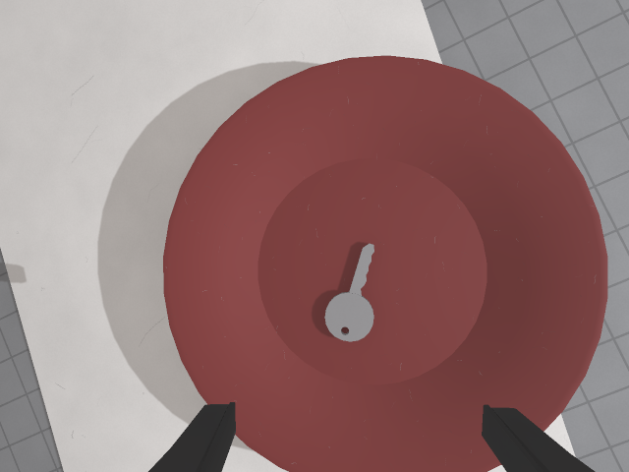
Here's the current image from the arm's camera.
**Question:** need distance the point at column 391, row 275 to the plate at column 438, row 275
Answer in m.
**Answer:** I get 0.022 m.

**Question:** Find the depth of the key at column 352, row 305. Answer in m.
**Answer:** Estimated at 0.171 m.

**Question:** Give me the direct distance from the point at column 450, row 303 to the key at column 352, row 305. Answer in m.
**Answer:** About 0.047 m apart.

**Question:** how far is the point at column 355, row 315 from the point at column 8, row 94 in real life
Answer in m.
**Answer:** The distance is about 0.231 m.

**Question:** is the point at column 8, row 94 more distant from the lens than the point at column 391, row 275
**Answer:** Yes

